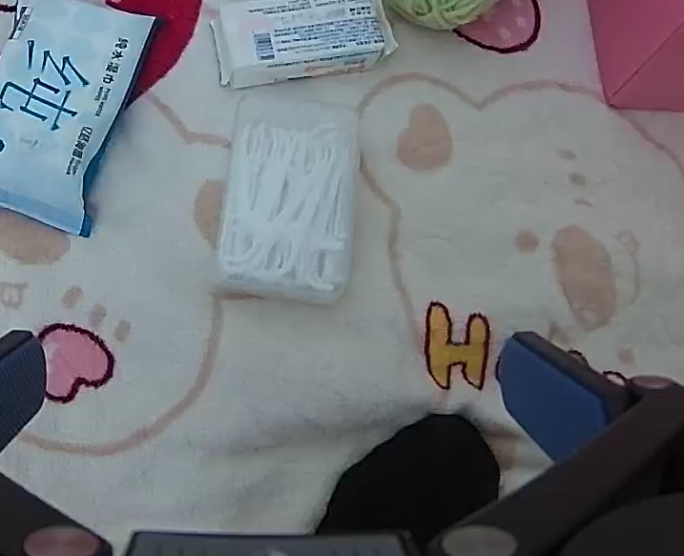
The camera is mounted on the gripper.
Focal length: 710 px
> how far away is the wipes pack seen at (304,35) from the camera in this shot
around 33.2 cm
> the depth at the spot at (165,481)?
around 29.5 cm
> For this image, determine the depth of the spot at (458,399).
around 32.0 cm
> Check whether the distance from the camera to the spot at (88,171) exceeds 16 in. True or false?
false
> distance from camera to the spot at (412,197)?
around 34.0 cm
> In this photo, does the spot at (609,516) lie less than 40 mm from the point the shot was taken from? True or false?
false
